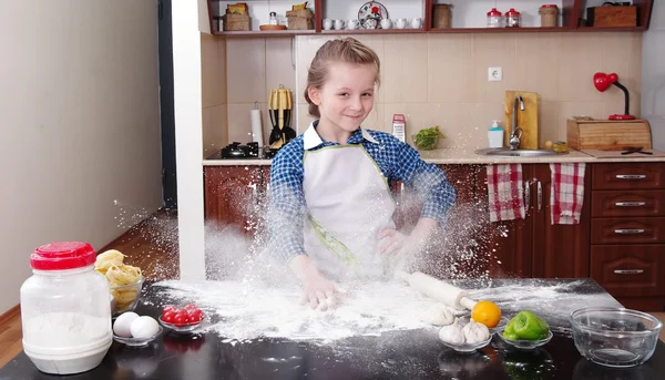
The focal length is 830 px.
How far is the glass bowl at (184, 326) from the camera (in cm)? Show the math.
Opposite edges: (158, 319), (204, 322)
Physical size ≈ 9.3 cm
Apparent size = √((204 - 158)² + (322 - 319)²) = 46 px
Depth = focal length × physical size / apparent size = 830 × 9.3 / 46 = 167.8 cm
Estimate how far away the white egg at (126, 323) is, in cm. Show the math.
Opposite edges: (114, 334), (138, 315)
Physical size ≈ 6.0 cm
Apparent size = √((138 - 114)² + (334 - 315)²) = 31 px
Depth = focal length × physical size / apparent size = 830 × 6.0 / 31 = 160.6 cm
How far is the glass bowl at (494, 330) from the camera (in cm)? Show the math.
Opposite edges: (455, 319), (508, 321)
Physical size ≈ 10.7 cm
Apparent size = √((508 - 455)² + (321 - 319)²) = 53 px
Depth = focal length × physical size / apparent size = 830 × 10.7 / 53 = 167.6 cm
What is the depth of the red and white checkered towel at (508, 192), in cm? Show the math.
Opposite edges: (505, 163), (509, 220)
Physical size ≈ 29.2 cm
Apparent size = √((509 - 505)² + (220 - 163)²) = 57 px
Depth = focal length × physical size / apparent size = 830 × 29.2 / 57 = 425.2 cm
